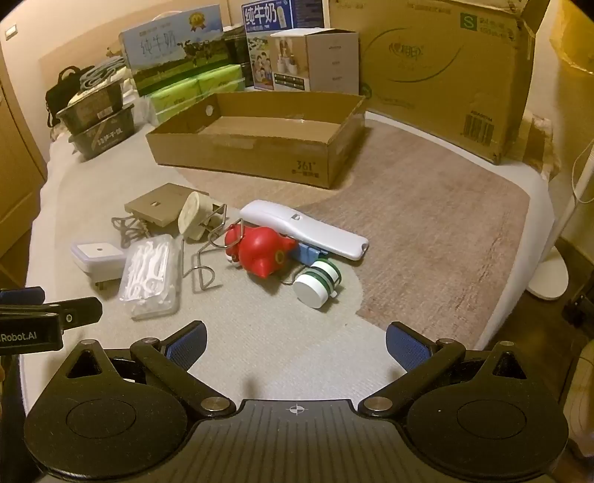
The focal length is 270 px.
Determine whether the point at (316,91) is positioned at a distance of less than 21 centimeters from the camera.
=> no
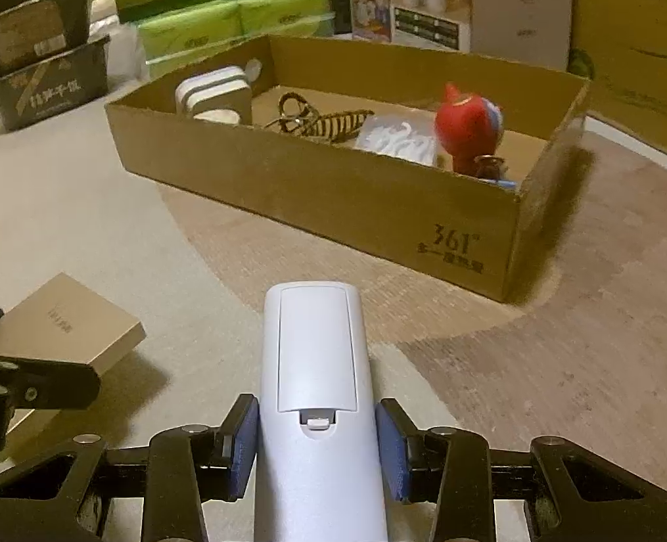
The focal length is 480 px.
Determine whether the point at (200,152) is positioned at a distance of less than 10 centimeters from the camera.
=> no
